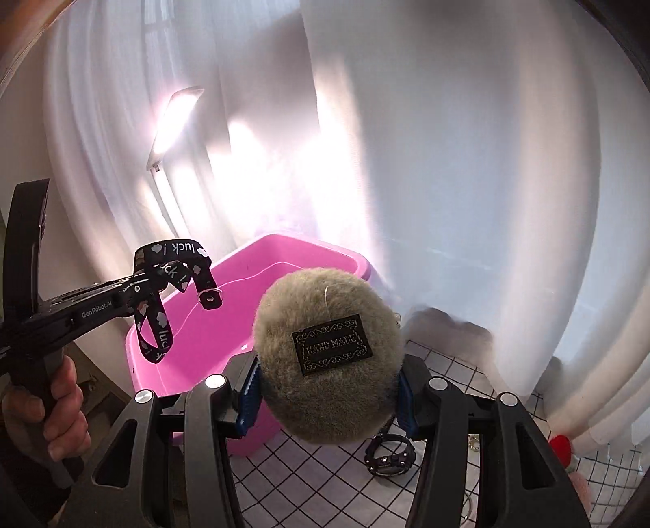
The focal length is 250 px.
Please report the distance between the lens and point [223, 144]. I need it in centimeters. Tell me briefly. The estimated depth of point [223, 144] from the camera is 42cm.
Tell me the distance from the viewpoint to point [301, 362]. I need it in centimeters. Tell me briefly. The distance from the camera to point [301, 362] is 8cm.
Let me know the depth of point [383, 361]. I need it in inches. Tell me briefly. Point [383, 361] sits 3in from the camera.
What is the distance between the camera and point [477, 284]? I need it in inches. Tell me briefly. The camera sees point [477, 284] at a depth of 12in.
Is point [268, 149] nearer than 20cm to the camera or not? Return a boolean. False
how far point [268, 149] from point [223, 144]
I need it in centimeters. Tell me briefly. Straight-line distance, point [268, 149] to point [223, 144]: 14cm.
